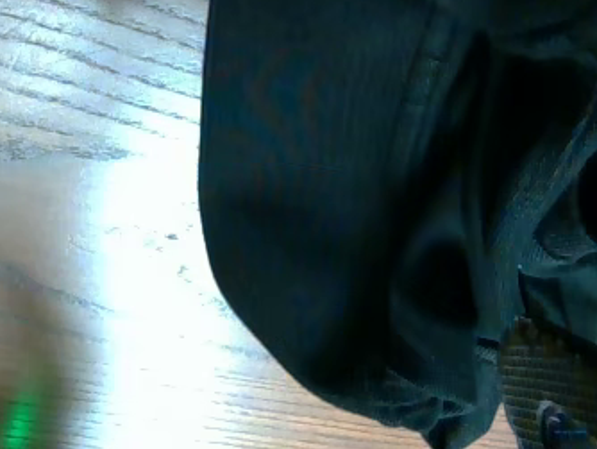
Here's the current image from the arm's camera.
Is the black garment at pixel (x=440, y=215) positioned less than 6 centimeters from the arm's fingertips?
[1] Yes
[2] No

2

